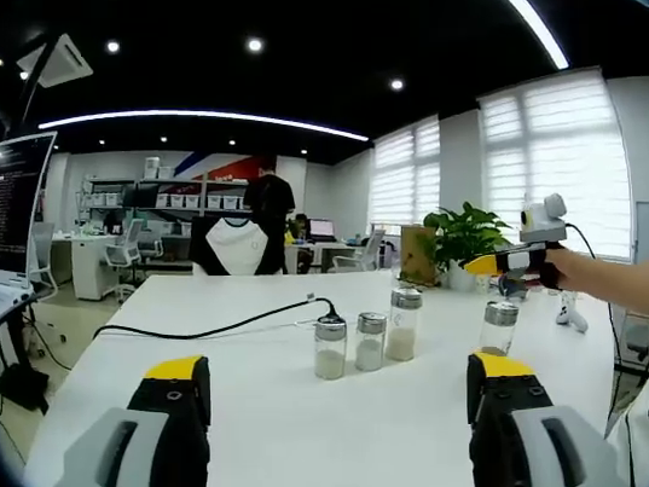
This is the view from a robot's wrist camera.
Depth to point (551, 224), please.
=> 25.7 centimeters
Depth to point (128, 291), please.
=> 252.3 centimeters
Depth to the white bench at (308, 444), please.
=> 20.2 centimeters
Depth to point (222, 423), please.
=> 21.5 centimeters
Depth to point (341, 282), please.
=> 105.5 centimeters
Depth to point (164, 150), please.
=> 436.7 centimeters
